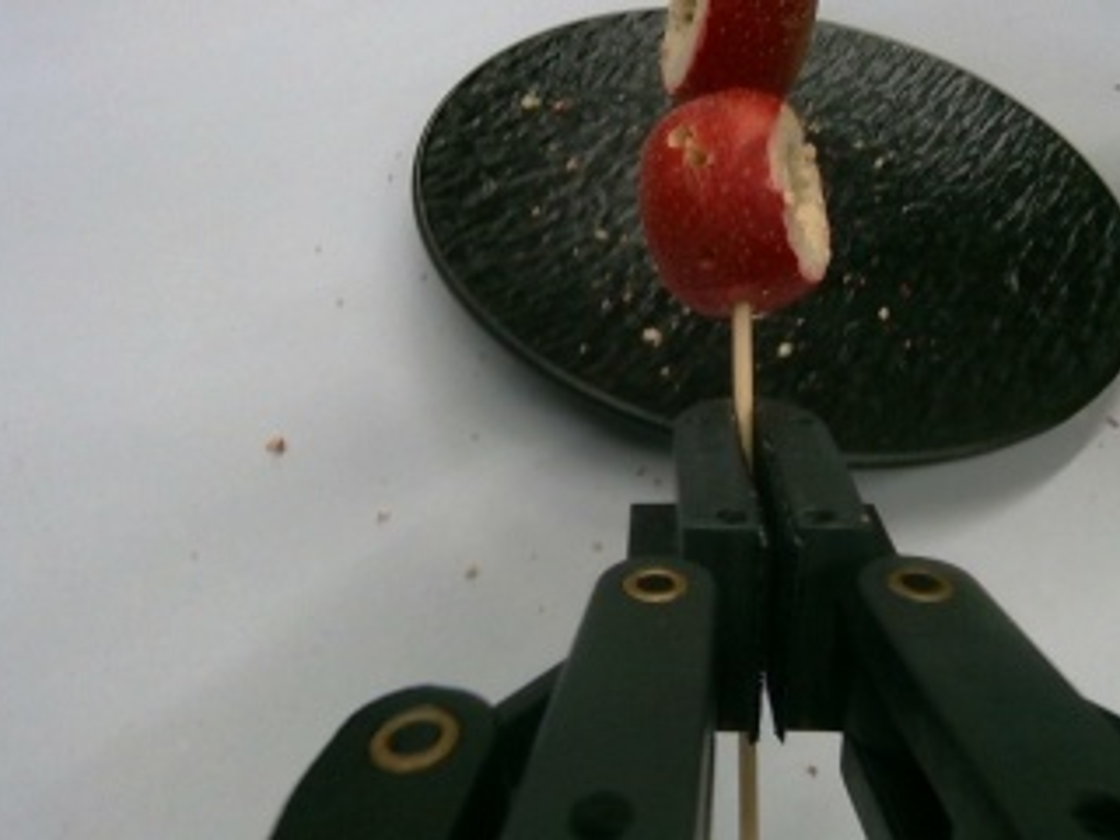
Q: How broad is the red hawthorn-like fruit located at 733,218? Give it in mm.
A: I'd say 22 millimeters.
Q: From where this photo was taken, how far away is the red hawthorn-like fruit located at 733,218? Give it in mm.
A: Looks like 90 millimeters.
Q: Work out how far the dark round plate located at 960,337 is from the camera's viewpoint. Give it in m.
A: Approximately 0.201 meters.
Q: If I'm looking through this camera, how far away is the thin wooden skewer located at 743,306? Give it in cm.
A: Its depth is about 9.7 centimeters.
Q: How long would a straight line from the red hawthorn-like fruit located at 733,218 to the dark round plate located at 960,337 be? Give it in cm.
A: It comes to 13.2 centimeters.
